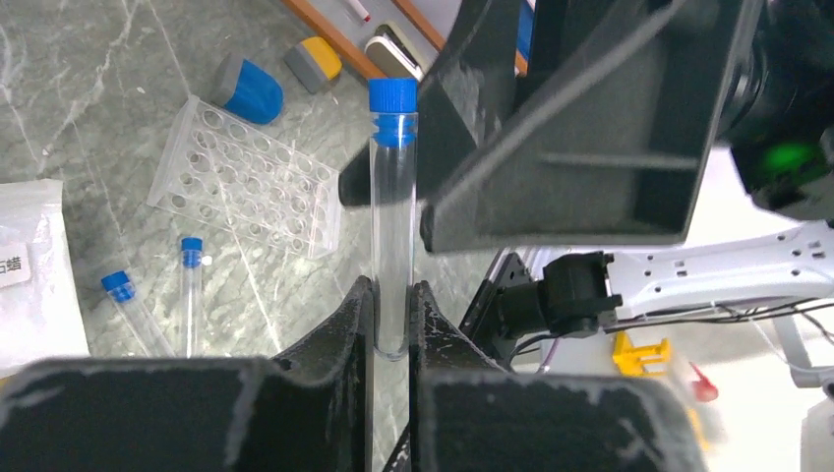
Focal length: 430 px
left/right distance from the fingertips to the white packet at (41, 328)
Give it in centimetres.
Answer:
left 17.3 centimetres
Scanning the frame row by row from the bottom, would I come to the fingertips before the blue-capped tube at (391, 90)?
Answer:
yes
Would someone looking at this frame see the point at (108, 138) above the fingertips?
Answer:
yes
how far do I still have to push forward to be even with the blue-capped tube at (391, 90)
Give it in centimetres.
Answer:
approx. 1.2 centimetres
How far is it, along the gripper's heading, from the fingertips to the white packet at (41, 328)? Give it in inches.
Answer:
approx. 0.4 inches
